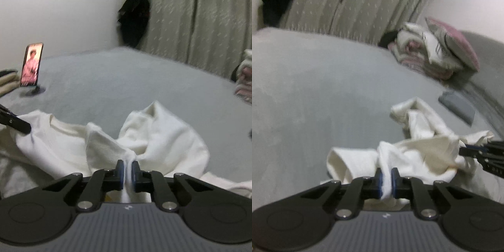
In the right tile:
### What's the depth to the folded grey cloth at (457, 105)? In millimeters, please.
624

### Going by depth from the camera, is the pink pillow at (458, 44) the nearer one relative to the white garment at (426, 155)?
nope

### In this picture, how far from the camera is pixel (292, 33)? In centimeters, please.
96.9

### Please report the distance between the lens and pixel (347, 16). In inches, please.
71.1

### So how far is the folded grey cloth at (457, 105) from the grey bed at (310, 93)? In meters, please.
0.619

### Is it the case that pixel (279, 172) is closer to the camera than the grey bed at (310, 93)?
yep

